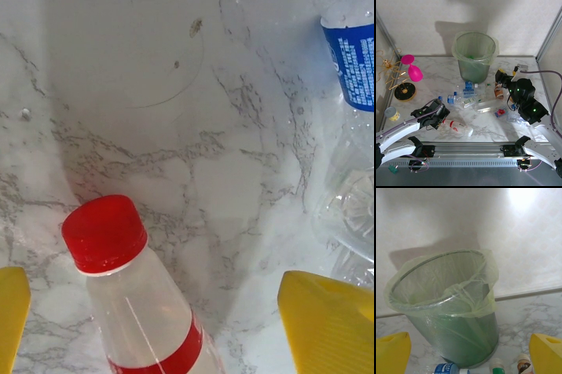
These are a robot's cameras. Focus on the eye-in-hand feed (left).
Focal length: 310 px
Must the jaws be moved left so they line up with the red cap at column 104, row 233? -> Yes.
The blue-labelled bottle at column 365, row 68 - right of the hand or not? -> Yes.
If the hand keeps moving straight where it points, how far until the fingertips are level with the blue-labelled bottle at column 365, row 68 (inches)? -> About 2.6 in.
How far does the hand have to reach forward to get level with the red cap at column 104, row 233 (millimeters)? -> About 19 mm.
